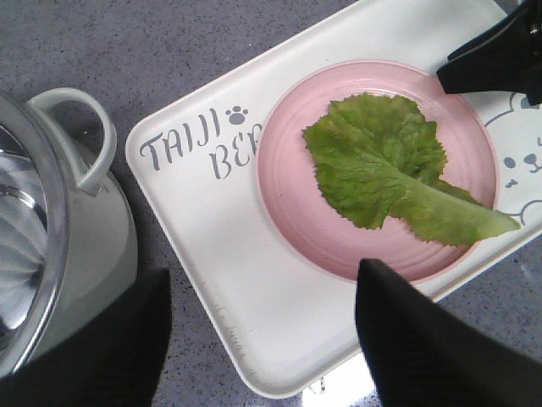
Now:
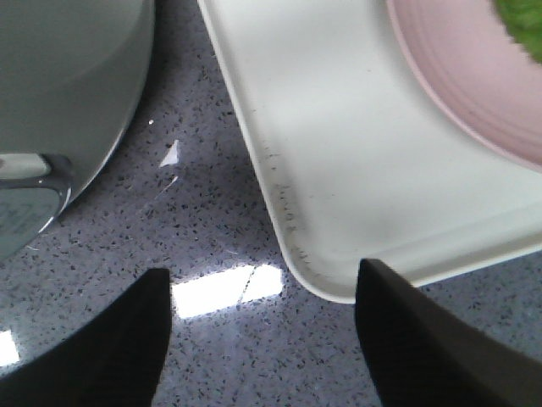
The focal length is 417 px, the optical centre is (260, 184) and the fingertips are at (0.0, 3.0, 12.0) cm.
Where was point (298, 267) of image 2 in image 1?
[251, 381]
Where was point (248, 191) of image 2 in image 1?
[210, 336]
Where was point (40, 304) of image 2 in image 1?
out of view
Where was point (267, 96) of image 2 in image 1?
[211, 271]
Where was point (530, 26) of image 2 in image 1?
[348, 207]
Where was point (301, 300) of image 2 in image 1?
[259, 405]
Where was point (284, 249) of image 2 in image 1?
[240, 370]
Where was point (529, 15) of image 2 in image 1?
[346, 201]
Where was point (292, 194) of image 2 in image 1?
[238, 331]
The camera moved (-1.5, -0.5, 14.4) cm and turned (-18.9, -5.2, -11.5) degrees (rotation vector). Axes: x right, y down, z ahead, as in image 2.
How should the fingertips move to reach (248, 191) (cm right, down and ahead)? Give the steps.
Match in image 1: (210, 336)
Lens distortion: small
Without the rotation = (210, 336) rotated by (18.9, 5.2, 11.5) degrees = (236, 184)
Shift in x = 236 - 248 = -12 px
Pixels from centre = 236 - 260 = -24 px
Depth = (focal length * move right - pixels from centre * move ahead) / shift = (417 * (-1.5) - (-24) * 14.4) / (-12) = (-625.5 - (-345.6)) / (-12) = -279.9 / (-12) = 23.3 cm
Right of the camera = (x - centre x) * depth / focal length = (248 - 260) * 23.3 / 417 = -0.7 cm
Down from the camera = (y - centre y) * depth / focal length = (191 - 184) * 23.3 / 417 = 0.4 cm
From the fingertips = (right, down, depth) - fingertips = (-0.7, 0.4, 23.3) - (0.0, 3.0, 12.0) = (-0.7, -2.6, 11.3) cm
Would the fingertips close on that exact spot? no
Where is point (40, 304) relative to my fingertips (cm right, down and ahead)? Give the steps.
Match in image 1: out of view, so can't triangulate
Depth by eye ≈ 24.1 cm
Right of the camera = (x - centre x) * depth / focal length = (40 - 260) * 24.1 / 417 = -12.7 cm
Down from the camera = (y - centre y) * depth / focal length = (304 - 184) * 24.1 / 417 = 6.9 cm
From the fingertips = (right, down, depth) - fingertips = (-12.7, 6.9, 24.1) - (0.0, 3.0, 12.0) = (-12.7, 3.9, 12.1) cm
Would the fingertips close on that exact spot? no
